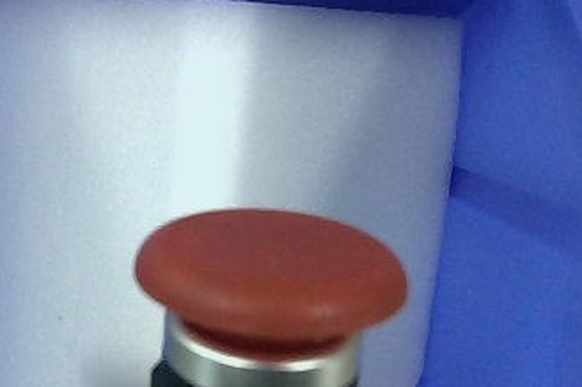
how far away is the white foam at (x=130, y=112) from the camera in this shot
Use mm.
It's 290 millimetres away.
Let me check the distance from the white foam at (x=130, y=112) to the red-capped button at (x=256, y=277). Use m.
It comes to 0.168 metres.
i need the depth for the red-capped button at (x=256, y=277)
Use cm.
The depth is 13.3 centimetres.
